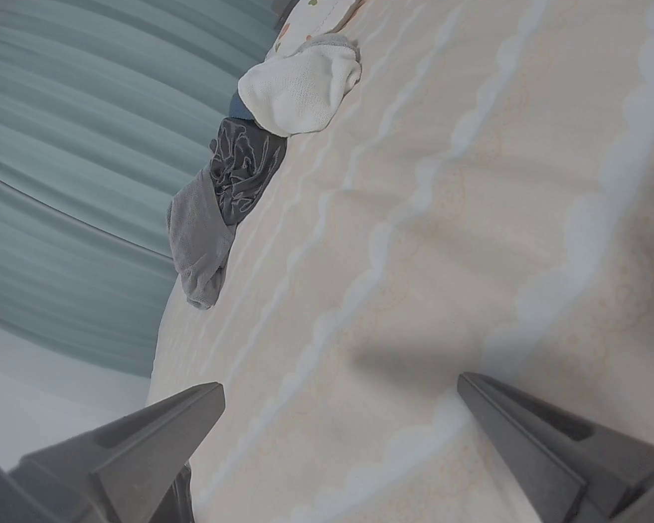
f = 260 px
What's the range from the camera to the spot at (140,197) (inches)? 52.2 inches.
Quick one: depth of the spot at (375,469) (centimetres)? 9.0 centimetres.
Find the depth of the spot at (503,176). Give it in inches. 3.5 inches.
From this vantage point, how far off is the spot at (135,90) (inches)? 39.6 inches.
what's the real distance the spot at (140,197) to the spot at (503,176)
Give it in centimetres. 175.0 centimetres.
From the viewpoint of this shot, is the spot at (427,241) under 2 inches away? No.
